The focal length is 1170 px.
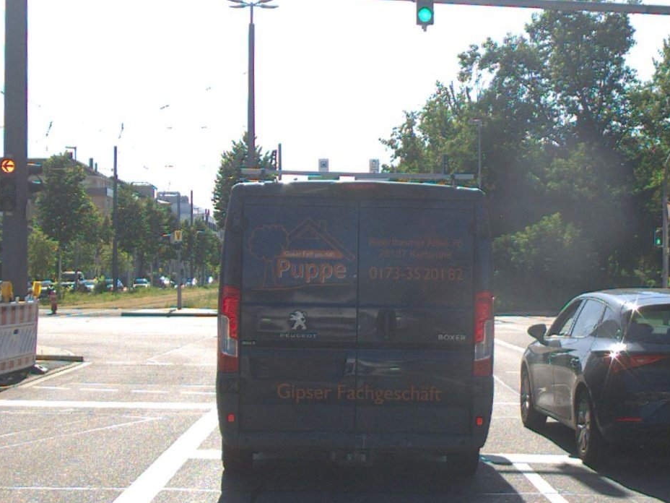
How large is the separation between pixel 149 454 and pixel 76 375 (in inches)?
330

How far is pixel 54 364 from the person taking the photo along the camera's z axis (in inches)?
757

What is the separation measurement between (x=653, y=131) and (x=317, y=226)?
63.7 metres

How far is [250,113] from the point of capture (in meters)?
48.8

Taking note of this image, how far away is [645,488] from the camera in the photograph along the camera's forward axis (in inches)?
338

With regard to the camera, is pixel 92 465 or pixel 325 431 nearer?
pixel 325 431

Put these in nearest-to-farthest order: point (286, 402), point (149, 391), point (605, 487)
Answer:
1. point (286, 402)
2. point (605, 487)
3. point (149, 391)

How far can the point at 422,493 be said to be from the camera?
823 cm

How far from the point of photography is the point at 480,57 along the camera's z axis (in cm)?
7134

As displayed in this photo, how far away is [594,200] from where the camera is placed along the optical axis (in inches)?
2181

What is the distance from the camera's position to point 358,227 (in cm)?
823

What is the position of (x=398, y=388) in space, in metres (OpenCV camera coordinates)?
(0.45, 0.92, 8.18)

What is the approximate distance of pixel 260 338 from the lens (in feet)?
26.9

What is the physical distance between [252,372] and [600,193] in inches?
2248

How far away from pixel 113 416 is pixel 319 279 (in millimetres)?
5351

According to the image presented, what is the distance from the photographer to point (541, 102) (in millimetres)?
73029

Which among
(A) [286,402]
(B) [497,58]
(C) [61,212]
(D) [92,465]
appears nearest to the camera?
(A) [286,402]

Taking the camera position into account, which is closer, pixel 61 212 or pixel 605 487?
pixel 605 487

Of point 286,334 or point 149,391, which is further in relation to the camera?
point 149,391

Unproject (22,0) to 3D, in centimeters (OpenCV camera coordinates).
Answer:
(-488, -374, 1854)

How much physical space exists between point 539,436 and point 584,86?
2354 inches

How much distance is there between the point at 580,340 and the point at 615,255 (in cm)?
5454

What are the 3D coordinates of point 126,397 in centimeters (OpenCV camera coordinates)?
(-266, 178, 1498)
